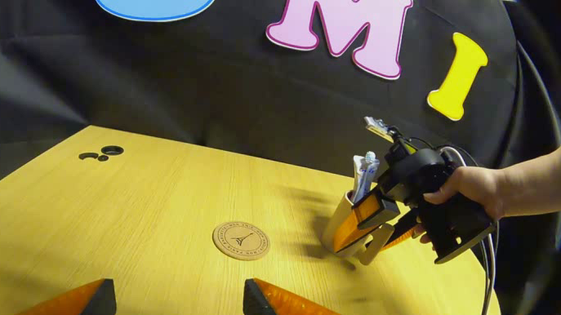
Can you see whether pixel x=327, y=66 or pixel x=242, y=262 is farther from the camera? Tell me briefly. Pixel x=327, y=66 is farther.
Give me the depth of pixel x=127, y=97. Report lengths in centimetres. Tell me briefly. About 53.1 cm.
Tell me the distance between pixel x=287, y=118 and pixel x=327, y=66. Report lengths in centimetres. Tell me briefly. Around 17.4 cm, point to point.
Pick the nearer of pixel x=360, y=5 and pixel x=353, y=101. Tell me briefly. Pixel x=360, y=5 is in front.
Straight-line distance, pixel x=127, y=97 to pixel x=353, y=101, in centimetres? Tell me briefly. 55.5 cm
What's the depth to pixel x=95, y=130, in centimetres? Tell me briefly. I'd estimate 56.6 cm.
